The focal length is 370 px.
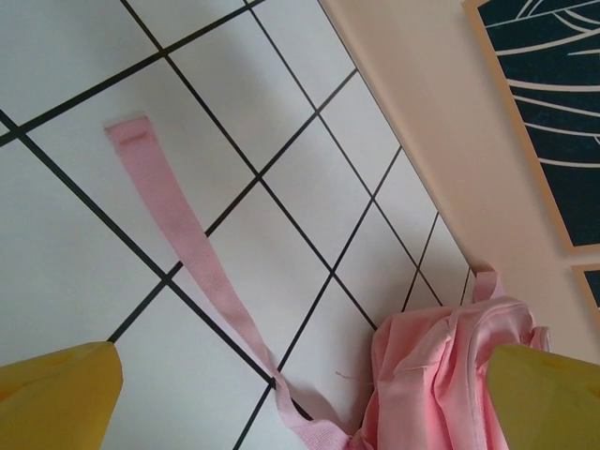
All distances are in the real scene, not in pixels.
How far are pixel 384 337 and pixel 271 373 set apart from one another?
0.11 meters

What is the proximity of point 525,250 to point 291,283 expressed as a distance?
0.37m

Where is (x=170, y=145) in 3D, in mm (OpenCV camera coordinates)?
(-78, -49, 224)

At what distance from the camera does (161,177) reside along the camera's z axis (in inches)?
8.52

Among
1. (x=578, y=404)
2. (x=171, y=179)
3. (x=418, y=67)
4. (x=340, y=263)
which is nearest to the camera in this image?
(x=578, y=404)

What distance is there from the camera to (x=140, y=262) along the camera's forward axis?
19.9 cm

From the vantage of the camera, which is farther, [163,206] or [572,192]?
[572,192]

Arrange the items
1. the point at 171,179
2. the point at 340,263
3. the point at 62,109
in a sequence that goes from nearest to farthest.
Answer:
the point at 62,109 < the point at 171,179 < the point at 340,263

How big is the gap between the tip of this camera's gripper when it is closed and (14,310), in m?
0.14

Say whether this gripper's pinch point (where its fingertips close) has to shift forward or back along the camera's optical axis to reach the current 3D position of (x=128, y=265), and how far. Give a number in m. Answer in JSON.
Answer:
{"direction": "forward", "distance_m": 0.101}

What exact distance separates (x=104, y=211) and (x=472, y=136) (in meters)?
0.39

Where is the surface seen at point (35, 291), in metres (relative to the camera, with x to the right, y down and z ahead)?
(-0.118, 0.029, 0.165)

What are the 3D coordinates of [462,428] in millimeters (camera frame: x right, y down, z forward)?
(107, 131, 238)

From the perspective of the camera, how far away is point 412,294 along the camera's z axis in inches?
15.14

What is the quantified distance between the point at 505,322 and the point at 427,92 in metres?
0.25

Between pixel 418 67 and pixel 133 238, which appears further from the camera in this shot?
pixel 418 67

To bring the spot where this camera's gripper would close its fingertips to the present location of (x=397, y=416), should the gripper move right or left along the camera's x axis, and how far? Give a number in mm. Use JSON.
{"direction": "right", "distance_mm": 64}

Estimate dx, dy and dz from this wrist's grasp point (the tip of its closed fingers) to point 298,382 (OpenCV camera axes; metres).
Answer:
(-0.001, 0.075, 0.166)

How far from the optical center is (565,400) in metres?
0.07

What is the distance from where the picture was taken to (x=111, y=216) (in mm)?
193

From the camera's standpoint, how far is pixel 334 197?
32.4cm

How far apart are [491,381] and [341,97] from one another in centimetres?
31.4

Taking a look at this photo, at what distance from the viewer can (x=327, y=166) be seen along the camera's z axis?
326 mm

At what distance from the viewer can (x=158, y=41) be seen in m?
0.23

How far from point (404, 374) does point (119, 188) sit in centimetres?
21.2

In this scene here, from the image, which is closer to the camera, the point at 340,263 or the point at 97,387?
the point at 97,387

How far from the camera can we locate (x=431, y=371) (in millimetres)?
247
